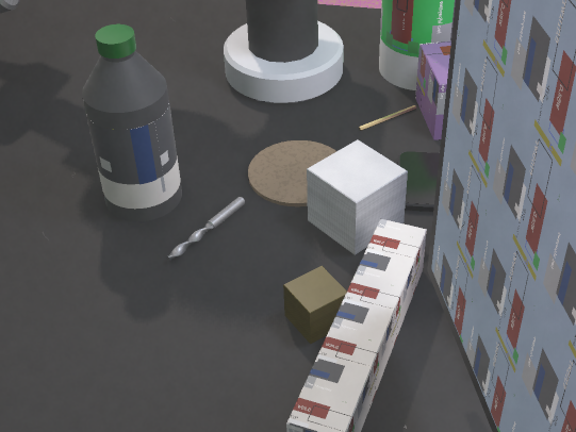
Input: From the block at (355,195), how far is the coaster at (285,170)? Reply in plain English.
Output: Around 0.128 metres, point to point.
Input: Give the depth of the box at (356,351) relative to the camera. Reply in plain English.
Output: Roughly 0.608 metres.
Input: camera-to-block at (355,195) minus camera-to-point at (558,78)? Reply in plain English.
Output: 0.345 metres.
Input: Is the coaster at (285,170) nearer to the point the photo was taken from than the point at (128,16)?
Output: Yep.
Input: How much more distant from the viewpoint is the point at (308,312) than the point at (507,38)? Reply in plain English.
Output: Around 0.237 metres, I think.
Input: Figure out whether the point at (415,142) or the point at (472,6) is nearer the camera. Reply in plain English.
Output: It's the point at (472,6).
Input: Estimate the true distance between the point at (507,38) and the point at (472,6). Reply in plain English.
Output: I'd say 0.049 metres.
